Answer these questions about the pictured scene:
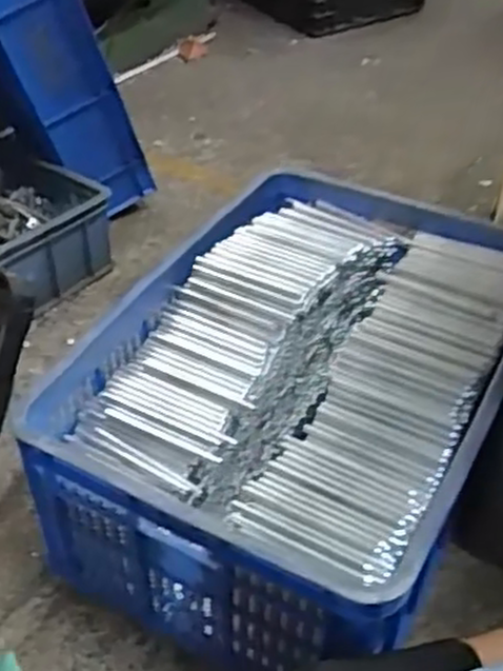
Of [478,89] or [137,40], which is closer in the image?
[478,89]

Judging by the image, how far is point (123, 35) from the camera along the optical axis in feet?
6.628

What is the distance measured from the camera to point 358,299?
1.161 meters

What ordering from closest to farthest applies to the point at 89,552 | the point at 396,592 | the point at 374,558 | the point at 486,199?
the point at 396,592, the point at 374,558, the point at 89,552, the point at 486,199

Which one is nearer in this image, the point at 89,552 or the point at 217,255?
the point at 89,552

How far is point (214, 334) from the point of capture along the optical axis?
963 mm

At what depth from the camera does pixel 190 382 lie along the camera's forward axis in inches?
35.96

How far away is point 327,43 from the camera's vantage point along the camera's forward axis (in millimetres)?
2203

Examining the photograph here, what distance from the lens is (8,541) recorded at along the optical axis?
0.955 metres

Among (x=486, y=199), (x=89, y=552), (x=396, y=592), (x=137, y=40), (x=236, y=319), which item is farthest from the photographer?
(x=137, y=40)

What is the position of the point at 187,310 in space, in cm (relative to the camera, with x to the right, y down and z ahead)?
(-7.7, -3.0, 99.0)

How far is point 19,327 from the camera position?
2.942 ft

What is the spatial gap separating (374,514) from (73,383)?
0.344m

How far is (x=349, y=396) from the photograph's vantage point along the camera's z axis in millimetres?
893

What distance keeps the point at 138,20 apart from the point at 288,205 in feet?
3.634

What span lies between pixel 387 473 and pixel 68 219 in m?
0.653

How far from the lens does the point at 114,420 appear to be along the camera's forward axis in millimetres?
869

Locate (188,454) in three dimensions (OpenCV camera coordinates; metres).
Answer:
(-0.065, 0.124, 0.841)

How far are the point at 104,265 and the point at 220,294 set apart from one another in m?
0.404

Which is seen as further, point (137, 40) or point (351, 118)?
point (137, 40)

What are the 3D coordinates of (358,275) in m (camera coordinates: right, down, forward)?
(0.144, -0.081, 1.114)

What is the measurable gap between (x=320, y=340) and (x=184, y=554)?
0.424 m

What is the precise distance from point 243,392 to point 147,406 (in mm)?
108
